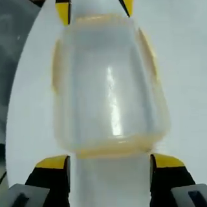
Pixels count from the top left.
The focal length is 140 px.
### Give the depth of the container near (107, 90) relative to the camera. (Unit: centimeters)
Roughly 19.0 cm.

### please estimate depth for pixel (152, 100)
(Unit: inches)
Looks like 7.1 in.

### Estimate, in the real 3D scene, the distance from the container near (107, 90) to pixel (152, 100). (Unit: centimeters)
I get 6.5 cm.

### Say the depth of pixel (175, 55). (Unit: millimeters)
That's 217 mm.

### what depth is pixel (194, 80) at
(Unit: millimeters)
Close to 196 mm.

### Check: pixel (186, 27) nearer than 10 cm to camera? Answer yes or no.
no

